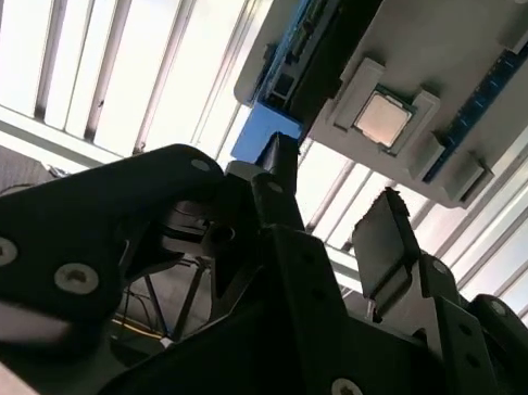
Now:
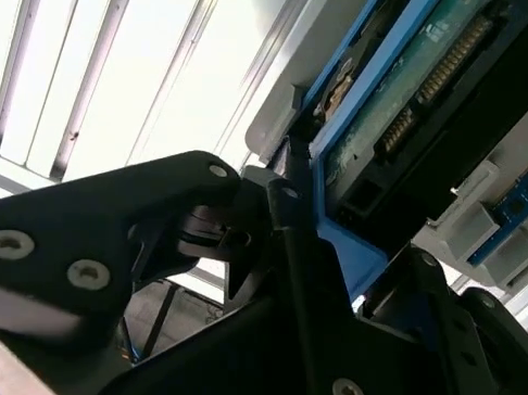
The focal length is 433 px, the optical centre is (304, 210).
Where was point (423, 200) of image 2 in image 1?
[317, 82]
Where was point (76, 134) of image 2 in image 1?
[102, 101]
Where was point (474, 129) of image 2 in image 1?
[338, 31]
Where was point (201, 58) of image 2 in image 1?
[194, 29]
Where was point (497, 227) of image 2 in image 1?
[442, 148]
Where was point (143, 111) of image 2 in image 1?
[153, 77]
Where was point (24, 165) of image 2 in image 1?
[63, 130]
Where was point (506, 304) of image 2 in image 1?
[471, 224]
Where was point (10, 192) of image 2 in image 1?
[54, 154]
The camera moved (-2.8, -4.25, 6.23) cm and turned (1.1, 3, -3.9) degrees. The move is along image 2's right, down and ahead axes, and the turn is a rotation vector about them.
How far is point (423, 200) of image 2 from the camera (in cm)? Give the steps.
Same point in image 1: (317, 82)
Lens distortion: small
With the camera's turn undone = (317, 82) rotated by (-1.1, -3, 3.9) degrees = (303, 91)
Parallax in x = 303 - 423 = -120 px
Pixels from centre = 303 - 304 = -1 px
Depth = (focal length * move right - pixels from centre * move ahead) / parallax = (433 * (-2.8) - (-1) * 6.23) / (-120) = (-1212.4 - (-6.23)) / (-120) = -1206.17 / (-120) = 10.1 cm
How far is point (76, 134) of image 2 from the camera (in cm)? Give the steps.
Same point in image 1: (102, 101)
Lens distortion: small
With the camera's turn undone = (102, 101) rotated by (-1.1, -3, 3.9) degrees = (83, 93)
Parallax in y = 93 - 134 = -41 px
Pixels from centre = 93 - 210 = -117 px
Depth = (focal length * move down - pixels from centre * move ahead) / parallax = (433 * (-4.25) - (-117) * 6.23) / (-41) = (-1840.25 - (-728.91)) / (-41) = -1111.34 / (-41) = 27.1 cm
